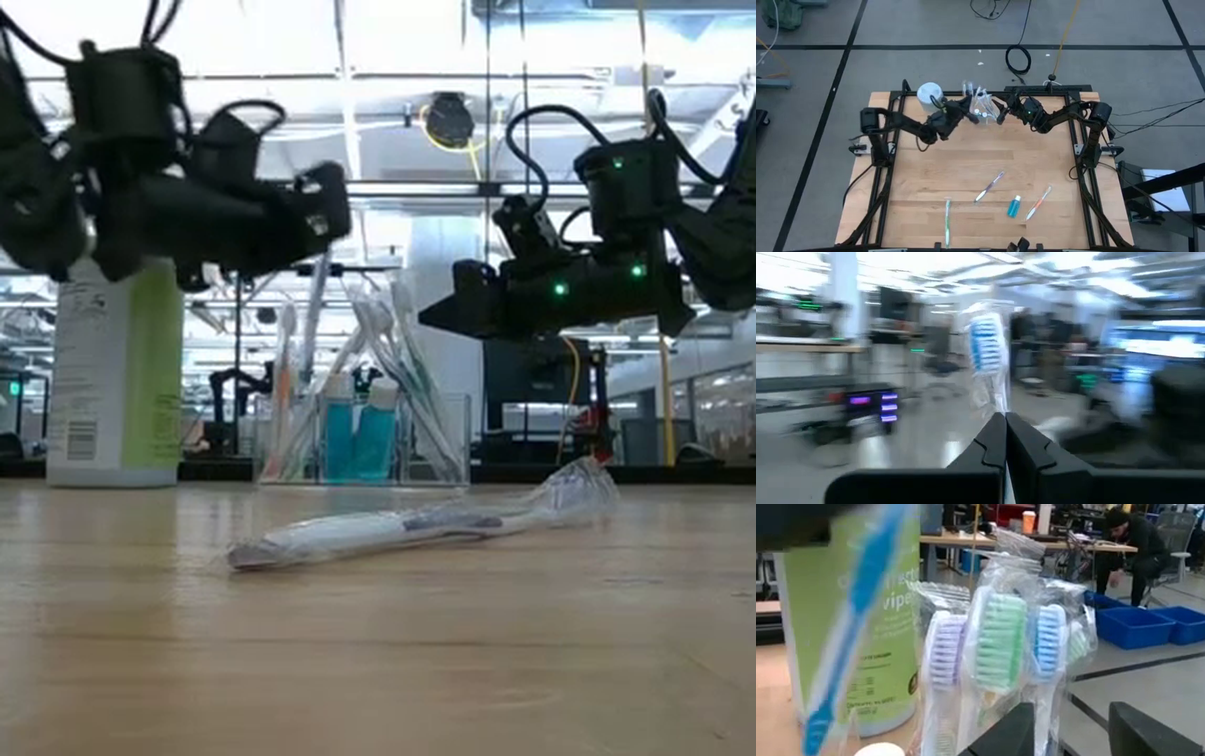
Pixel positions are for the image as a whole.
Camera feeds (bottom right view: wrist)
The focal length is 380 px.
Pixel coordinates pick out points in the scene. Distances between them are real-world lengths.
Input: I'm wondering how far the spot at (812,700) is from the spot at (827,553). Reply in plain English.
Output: roughly 0.4ft
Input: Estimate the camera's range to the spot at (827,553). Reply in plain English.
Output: The depth is 0.9ft.
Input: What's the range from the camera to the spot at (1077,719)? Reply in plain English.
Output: Roughly 6.2ft.
